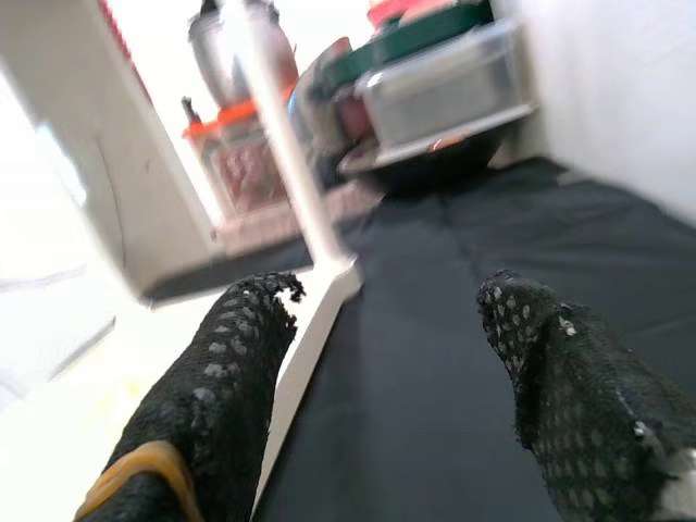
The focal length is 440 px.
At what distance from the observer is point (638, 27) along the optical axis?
1.460 ft

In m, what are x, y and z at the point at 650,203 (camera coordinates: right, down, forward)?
(0.350, -0.060, 0.519)

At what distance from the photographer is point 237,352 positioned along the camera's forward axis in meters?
0.07

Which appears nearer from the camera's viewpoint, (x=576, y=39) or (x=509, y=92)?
(x=576, y=39)

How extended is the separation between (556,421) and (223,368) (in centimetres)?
5.4

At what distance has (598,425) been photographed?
63 millimetres

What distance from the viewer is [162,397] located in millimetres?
62

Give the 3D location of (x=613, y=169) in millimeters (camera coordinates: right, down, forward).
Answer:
(342, -112, 577)

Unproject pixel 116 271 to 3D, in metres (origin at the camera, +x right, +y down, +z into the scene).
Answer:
(-0.344, 0.024, 0.652)

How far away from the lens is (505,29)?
2.477 ft

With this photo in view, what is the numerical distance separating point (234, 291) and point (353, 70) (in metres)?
0.93

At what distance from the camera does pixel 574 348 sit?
6.9 cm

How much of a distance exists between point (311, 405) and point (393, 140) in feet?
1.83

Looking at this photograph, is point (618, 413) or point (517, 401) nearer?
point (618, 413)

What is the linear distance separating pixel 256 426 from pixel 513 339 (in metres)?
0.05

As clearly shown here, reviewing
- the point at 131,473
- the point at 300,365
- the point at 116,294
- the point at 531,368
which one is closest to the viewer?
the point at 131,473

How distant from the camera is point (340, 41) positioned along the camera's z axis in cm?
106.2

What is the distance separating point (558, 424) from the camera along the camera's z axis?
72mm

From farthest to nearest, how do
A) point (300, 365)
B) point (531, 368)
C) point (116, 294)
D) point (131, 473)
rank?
point (116, 294)
point (300, 365)
point (531, 368)
point (131, 473)

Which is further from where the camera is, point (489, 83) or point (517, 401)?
point (489, 83)

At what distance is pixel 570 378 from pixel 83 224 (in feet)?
2.26

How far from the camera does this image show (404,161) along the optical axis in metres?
0.81

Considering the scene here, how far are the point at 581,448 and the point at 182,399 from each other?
59 mm
